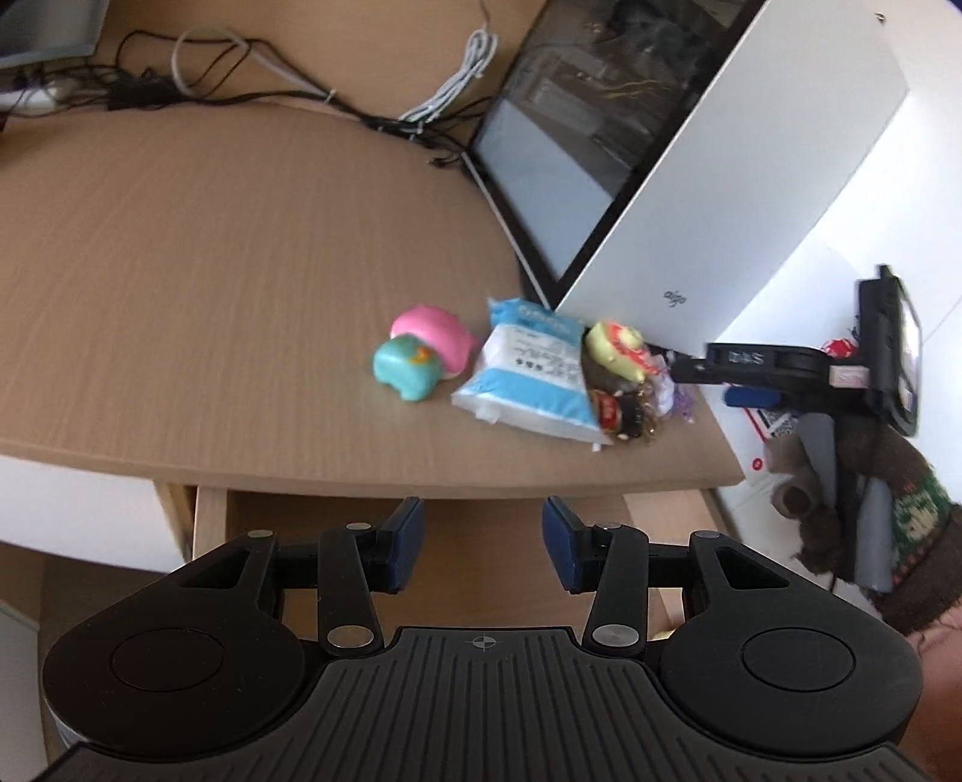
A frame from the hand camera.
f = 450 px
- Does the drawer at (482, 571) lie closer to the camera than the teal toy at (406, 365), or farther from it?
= farther
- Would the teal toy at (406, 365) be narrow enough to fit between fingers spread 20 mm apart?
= No.
